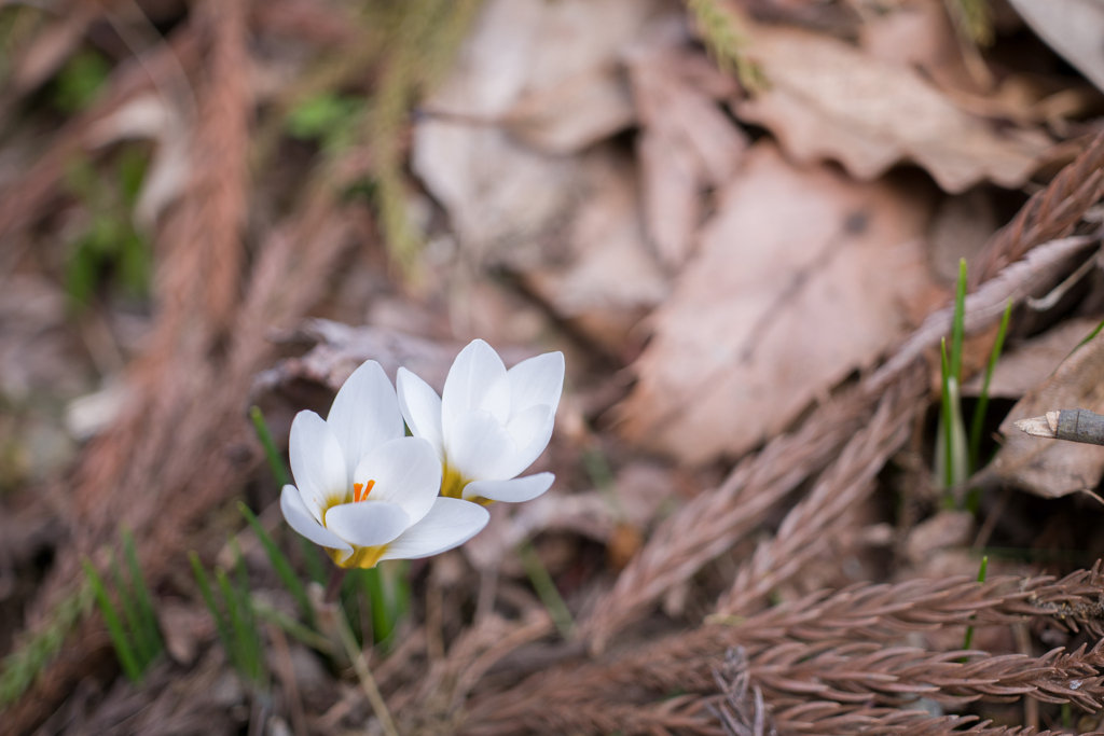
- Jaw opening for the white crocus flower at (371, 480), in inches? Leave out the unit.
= 1.3
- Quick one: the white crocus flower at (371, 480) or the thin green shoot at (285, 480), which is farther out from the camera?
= thin green shoot
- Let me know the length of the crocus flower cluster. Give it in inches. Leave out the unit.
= 2.1
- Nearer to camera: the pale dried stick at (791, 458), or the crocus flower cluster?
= crocus flower cluster
